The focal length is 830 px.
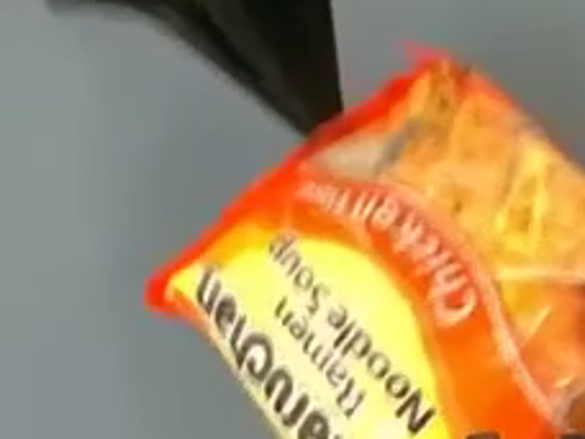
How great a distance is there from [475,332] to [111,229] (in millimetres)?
167

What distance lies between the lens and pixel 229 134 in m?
0.305

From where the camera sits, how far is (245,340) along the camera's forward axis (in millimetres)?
213

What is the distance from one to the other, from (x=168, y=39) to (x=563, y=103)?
168 millimetres

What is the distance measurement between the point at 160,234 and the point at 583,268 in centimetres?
16.1

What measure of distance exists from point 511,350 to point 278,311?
0.201ft

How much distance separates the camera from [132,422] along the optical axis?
0.264 metres

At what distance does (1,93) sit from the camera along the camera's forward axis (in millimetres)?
383

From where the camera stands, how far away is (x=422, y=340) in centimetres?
18.6

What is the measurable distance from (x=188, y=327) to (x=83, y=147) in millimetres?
101

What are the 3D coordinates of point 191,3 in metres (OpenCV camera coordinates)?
(-0.023, -0.051, 0.217)

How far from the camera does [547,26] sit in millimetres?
259

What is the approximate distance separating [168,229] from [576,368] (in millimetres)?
166

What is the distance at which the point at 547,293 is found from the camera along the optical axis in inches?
7.03

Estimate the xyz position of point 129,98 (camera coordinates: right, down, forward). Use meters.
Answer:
(-0.059, -0.044, 0.341)

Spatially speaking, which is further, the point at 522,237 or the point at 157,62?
the point at 157,62

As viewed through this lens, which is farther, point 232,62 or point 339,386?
point 232,62

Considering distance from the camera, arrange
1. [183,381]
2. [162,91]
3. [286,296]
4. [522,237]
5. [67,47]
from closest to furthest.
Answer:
[522,237] < [286,296] < [183,381] < [162,91] < [67,47]

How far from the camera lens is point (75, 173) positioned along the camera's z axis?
33.5 centimetres

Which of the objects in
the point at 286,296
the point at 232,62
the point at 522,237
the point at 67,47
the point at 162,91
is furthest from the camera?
the point at 67,47

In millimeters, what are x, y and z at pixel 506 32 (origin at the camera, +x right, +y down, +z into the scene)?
(69, -60, 266)

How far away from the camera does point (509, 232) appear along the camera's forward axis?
0.628ft
